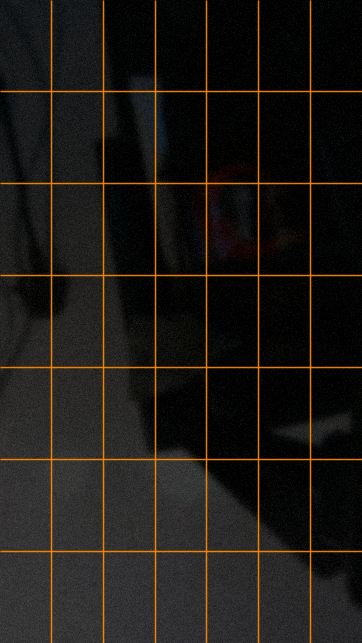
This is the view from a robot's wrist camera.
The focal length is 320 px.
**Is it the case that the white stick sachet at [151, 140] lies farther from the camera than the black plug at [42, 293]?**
Nope.

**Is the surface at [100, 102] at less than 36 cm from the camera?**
Yep.

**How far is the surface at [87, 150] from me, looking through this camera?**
27.1 cm.

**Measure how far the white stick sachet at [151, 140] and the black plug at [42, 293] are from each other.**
14.7 cm.

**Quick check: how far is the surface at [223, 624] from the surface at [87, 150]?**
36.7 cm.

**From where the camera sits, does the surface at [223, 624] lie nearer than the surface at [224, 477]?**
Nope.

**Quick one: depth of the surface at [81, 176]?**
26.9 cm.

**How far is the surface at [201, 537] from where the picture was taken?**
22.3 cm.

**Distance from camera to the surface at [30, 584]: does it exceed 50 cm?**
Nope.

